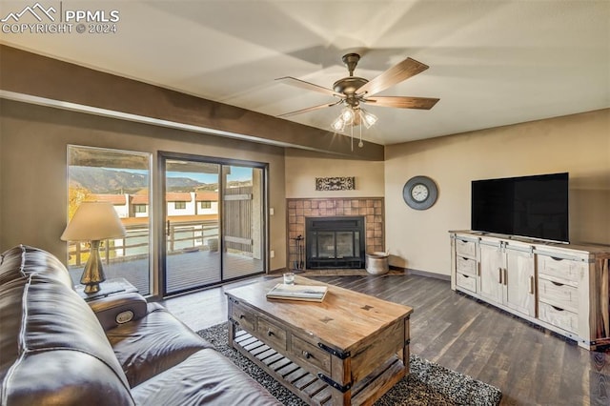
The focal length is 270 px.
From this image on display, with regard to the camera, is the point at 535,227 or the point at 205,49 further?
the point at 535,227

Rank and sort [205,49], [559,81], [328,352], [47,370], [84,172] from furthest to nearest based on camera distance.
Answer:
[84,172] → [559,81] → [205,49] → [328,352] → [47,370]

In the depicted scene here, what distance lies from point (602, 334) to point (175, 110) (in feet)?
14.9

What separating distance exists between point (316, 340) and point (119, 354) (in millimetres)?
1156

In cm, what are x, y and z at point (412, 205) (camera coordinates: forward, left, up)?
(486, -196, -4)

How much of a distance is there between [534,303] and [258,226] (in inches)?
153

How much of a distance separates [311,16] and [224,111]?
66.3 inches

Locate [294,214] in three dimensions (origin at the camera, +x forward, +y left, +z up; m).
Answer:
(5.09, 0.21, -0.23)

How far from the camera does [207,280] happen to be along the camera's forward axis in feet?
13.6

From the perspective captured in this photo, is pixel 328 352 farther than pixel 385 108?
No

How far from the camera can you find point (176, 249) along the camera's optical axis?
398cm

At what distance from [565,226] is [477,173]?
4.99ft

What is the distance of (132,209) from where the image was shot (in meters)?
3.45

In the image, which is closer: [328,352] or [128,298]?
[328,352]

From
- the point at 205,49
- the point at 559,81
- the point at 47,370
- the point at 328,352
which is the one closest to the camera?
the point at 47,370

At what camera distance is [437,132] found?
14.1 ft

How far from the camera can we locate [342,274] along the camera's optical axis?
15.5 feet

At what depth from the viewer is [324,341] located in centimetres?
160

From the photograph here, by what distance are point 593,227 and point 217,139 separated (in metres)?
5.05

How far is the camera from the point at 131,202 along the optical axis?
3.43 metres

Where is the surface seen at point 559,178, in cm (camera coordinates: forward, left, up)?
(287, -275, 26)

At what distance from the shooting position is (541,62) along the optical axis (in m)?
2.16

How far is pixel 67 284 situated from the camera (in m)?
1.47
